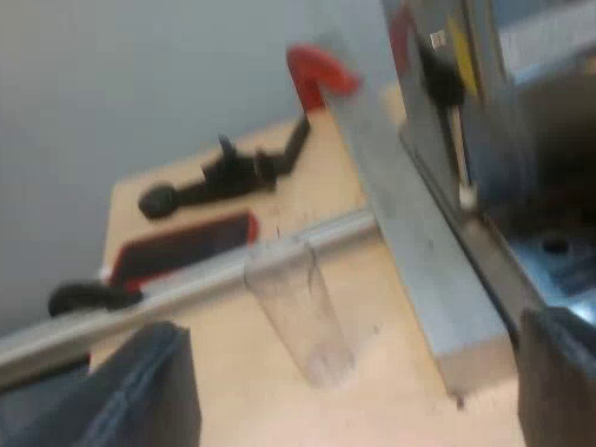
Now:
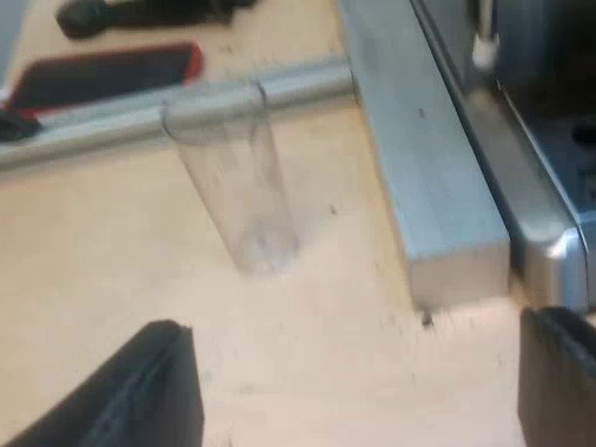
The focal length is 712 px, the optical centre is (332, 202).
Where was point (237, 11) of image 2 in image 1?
[278, 178]
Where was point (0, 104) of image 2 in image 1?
[107, 281]
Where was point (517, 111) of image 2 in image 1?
[501, 234]
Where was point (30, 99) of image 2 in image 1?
[129, 274]
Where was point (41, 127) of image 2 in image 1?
[144, 295]
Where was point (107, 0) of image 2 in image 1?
[176, 186]
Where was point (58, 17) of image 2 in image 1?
[140, 205]
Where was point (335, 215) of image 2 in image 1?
[378, 332]
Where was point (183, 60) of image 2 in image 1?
[243, 226]
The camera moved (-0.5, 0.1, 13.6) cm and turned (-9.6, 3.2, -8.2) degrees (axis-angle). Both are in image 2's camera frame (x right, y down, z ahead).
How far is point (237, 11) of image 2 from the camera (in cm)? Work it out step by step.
Same point in image 1: (278, 178)
Lens distortion: small
Without the rotation = (278, 178) rotated by (9.6, -3.2, 8.2) degrees = (249, 46)
Disparity in y = 46 − 11 = 35 px
Pixels from centre = 46 − 202 = -156 px
Depth = (focal length × move down − pixels from centre × move ahead) ÷ disparity = (712 × 0.1 − (-156) × 13.6) ÷ 35 = (71.2 − (-2121.6)) ÷ 35 = 2192.8 ÷ 35 = 62.7 cm
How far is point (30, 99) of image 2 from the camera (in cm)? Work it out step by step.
Same point in image 1: (129, 274)
Lens distortion: small
Without the rotation = (129, 274) rotated by (9.6, -3.2, 8.2) degrees = (85, 122)
Disparity in x = 85 − 30 = 55 px
Pixels from centre = 85 − 332 = -247 px
Depth = (focal length × move right − pixels from centre × move ahead) ÷ disparity = (712 × (-0.5) − (-247) × 13.6) ÷ 55 = (-356 − (-3359.2)) ÷ 55 = 3003.2 ÷ 55 = 54.6 cm
